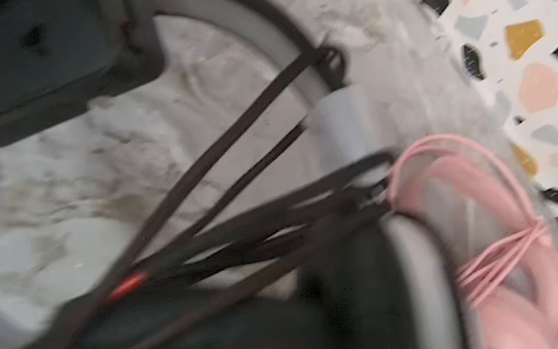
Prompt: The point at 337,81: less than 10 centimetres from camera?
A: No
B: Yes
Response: A

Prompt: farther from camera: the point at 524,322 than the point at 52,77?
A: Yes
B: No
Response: A

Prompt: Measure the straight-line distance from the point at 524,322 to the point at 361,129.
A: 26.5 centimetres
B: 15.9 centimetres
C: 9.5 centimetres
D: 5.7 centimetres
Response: A

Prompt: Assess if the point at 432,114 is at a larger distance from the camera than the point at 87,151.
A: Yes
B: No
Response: A

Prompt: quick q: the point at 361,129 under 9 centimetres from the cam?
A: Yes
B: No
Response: B

